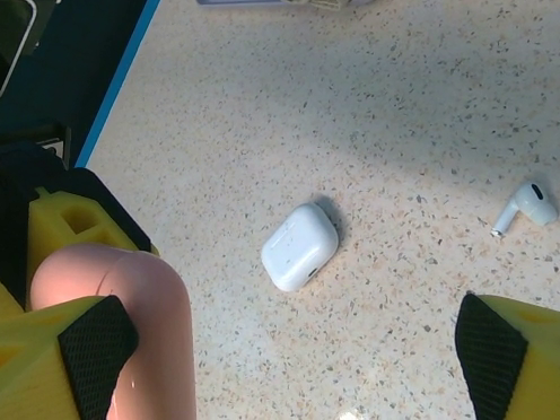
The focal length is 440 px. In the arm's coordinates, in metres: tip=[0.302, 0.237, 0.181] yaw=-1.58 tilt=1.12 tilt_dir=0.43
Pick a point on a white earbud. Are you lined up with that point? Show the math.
White earbud: at (526, 207)
Spot straight below the gripper: (530, 352)
Offset right in the image ≈ 0.017 m
Offset up in the image ≈ 0.064 m
Image right, in the arm's axes = (cos(yaw), sin(yaw)) = (cos(-1.58), sin(-1.58)) = (-0.009, -1.000)
Image up, in the arm's axes = (-sin(yaw), cos(yaw)) = (1.000, -0.009)
Move = offset right × image right + offset up × image up = 0.017 × (-0.009, -1.000) + 0.064 × (1.000, -0.009) = (0.064, -0.018) m
New position = tip + move = (0.302, 0.237) + (0.064, -0.018) = (0.366, 0.219) m
Length of the move = √(0.064² + (-0.018)²) = 0.066 m
Lined up (within 0.02 m)? 0.066 ≥ 0.02, so no
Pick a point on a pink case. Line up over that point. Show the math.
Pink case: at (163, 330)
Spot straight below the gripper: (530, 352)
Offset right in the image ≈ -0.025 m
Offset up in the image ≈ -0.002 m
Image right, in the arm's axes = (cos(yaw), sin(yaw)) = (cos(-1.58), sin(-1.58)) = (-0.009, -1.000)
Image up, in the arm's axes = (-sin(yaw), cos(yaw)) = (1.000, -0.009)
Move = offset right × image right + offset up × image up = -0.025 × (-0.009, -1.000) + (-0.002) × (1.000, -0.009) = (-0.002, 0.025) m
New position = tip + move = (0.302, 0.237) + (-0.002, 0.025) = (0.300, 0.262) m
Length of the move = √((-0.002)² + 0.025²) = 0.025 m
Lined up before moving (within 0.02 m)? 0.025 ≥ 0.02, so no
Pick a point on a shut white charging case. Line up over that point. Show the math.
Shut white charging case: at (300, 245)
Spot straight below the gripper: (530, 352)
Offset right in the image ≈ -0.121 m
Offset up in the image ≈ 0.071 m
Image right, in the arm's axes = (cos(yaw), sin(yaw)) = (cos(-1.58), sin(-1.58)) = (-0.009, -1.000)
Image up, in the arm's axes = (-sin(yaw), cos(yaw)) = (1.000, -0.009)
Move = offset right × image right + offset up × image up = -0.121 × (-0.009, -1.000) + 0.071 × (1.000, -0.009) = (0.072, 0.120) m
New position = tip + move = (0.302, 0.237) + (0.072, 0.120) = (0.374, 0.357) m
Length of the move = √(0.072² + 0.120²) = 0.140 m
Lined up before moving (within 0.02 m)? 0.140 ≥ 0.02, so no
